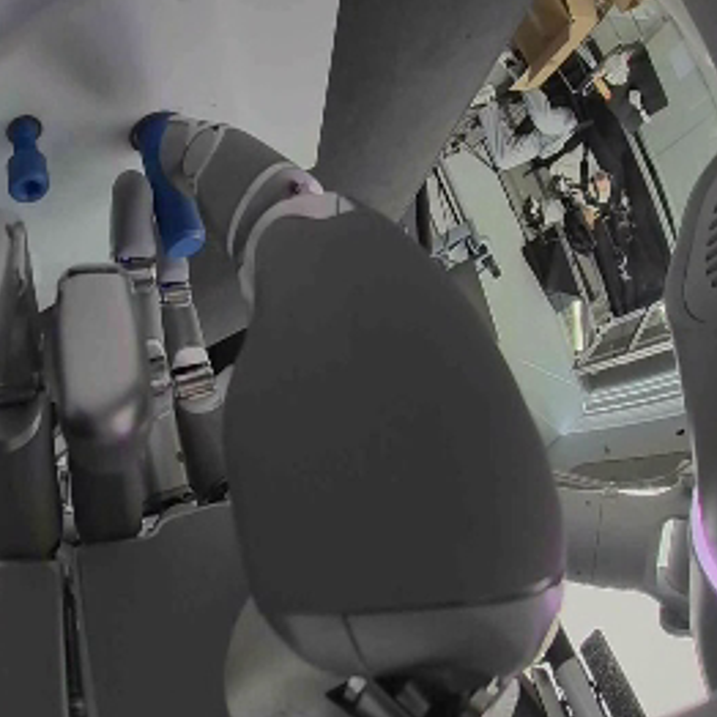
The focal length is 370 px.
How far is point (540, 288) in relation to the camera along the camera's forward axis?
346.2 cm

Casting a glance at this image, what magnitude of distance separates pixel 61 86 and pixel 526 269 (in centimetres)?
384.3

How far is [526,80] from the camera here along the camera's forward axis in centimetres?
183.8

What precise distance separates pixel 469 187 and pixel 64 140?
12.020ft

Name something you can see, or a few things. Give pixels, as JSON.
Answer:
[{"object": "blue peg", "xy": [171, 198]}]

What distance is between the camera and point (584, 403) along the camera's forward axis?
359.4cm

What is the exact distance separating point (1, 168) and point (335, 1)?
13.4cm

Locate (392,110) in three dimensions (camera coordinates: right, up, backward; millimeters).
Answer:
(29, 132, -228)

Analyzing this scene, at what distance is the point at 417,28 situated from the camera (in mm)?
161

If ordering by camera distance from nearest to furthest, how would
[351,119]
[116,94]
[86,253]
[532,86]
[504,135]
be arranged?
[116,94], [86,253], [351,119], [532,86], [504,135]

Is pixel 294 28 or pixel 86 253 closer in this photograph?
pixel 294 28

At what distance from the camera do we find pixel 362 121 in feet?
0.72

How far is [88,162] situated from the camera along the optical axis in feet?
0.34

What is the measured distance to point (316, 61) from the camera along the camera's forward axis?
138 mm

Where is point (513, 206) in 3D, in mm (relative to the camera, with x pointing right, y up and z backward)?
(1520, 1090, -3308)

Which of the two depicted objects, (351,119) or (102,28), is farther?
(351,119)

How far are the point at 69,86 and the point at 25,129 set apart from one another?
0.02 metres

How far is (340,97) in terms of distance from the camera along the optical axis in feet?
0.60
